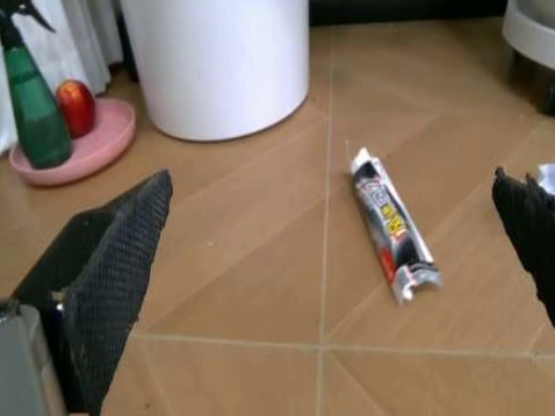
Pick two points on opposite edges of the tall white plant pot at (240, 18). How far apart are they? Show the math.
True span ≈ 32.1 cm
Edges: (125, 18), (307, 18)
Apparent span = 307 - 125 = 182 px
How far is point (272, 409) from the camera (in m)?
0.350
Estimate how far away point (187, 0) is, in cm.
57.2
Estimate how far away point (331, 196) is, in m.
0.550
